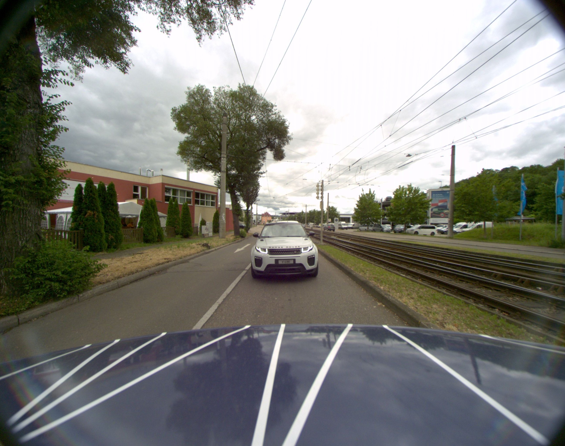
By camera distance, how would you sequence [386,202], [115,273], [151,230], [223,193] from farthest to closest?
[386,202], [223,193], [151,230], [115,273]

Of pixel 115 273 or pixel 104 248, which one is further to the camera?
pixel 104 248

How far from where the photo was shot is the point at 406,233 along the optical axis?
33071mm

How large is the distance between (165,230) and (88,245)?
21.4ft

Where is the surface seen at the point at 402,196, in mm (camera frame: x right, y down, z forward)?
(19332, -4588, 32242)

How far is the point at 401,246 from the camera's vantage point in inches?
568

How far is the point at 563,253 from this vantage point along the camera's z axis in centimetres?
1314

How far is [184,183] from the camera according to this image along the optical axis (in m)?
25.6

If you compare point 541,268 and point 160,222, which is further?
point 160,222

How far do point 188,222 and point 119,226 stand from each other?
781 cm

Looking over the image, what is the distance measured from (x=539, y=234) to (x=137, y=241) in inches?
1439

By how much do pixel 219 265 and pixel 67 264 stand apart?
4.65 metres

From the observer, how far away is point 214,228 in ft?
84.9

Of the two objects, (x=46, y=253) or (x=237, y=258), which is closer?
(x=46, y=253)

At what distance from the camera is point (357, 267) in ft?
22.8

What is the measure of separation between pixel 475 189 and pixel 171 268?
99.6ft

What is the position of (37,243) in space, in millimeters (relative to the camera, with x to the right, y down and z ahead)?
(-4835, 351, 3895)

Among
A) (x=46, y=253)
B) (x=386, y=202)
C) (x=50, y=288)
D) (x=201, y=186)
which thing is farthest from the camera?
(x=386, y=202)

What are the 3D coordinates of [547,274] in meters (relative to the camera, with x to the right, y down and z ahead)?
(9.82, 1.82, 7.37)

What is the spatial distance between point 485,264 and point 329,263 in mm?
6383

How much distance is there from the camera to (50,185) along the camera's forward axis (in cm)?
386

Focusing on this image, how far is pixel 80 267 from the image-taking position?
440 centimetres

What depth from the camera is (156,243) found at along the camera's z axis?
14004 mm
